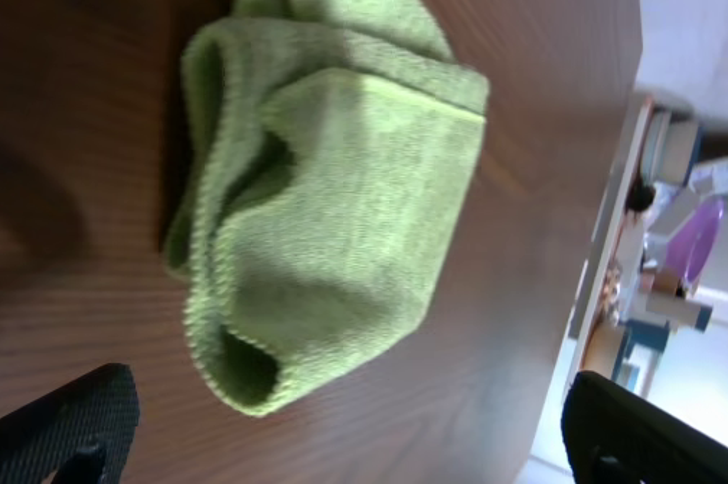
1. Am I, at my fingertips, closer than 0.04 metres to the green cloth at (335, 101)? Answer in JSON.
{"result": false}
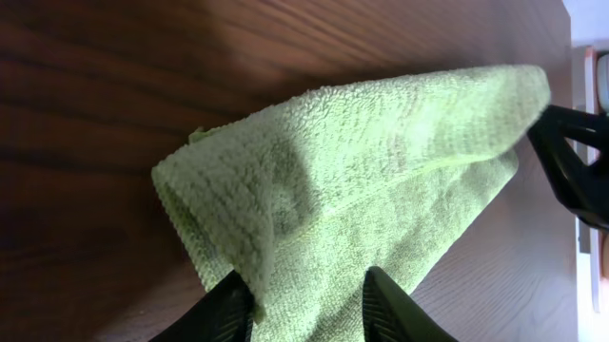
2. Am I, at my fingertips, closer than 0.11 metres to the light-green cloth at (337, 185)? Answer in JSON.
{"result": true}
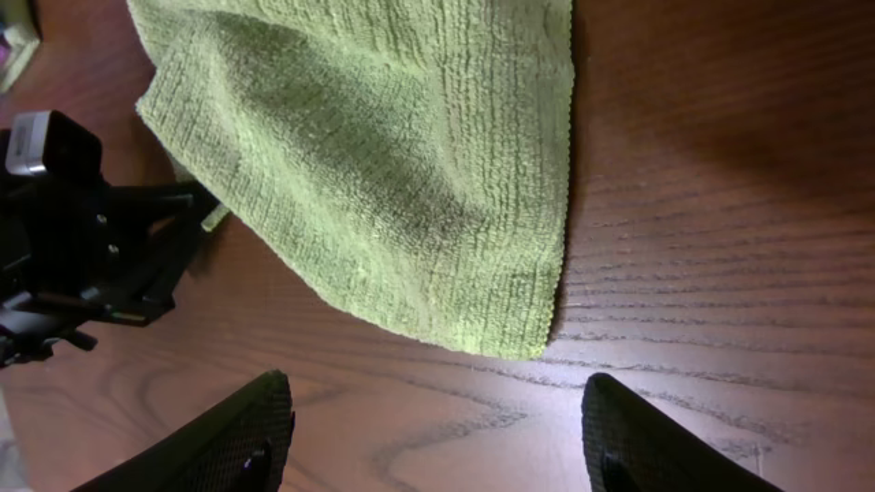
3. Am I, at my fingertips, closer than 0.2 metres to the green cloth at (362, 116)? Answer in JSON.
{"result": true}
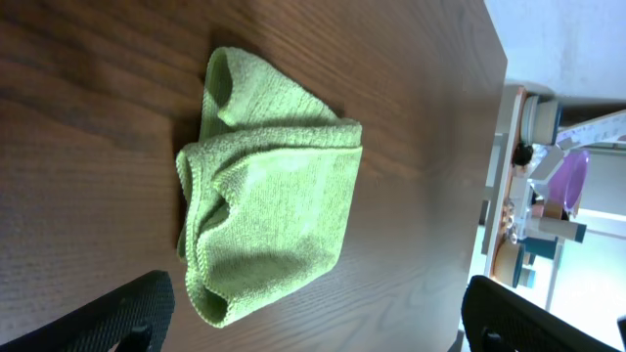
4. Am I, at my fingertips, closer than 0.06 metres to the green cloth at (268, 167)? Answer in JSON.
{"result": false}
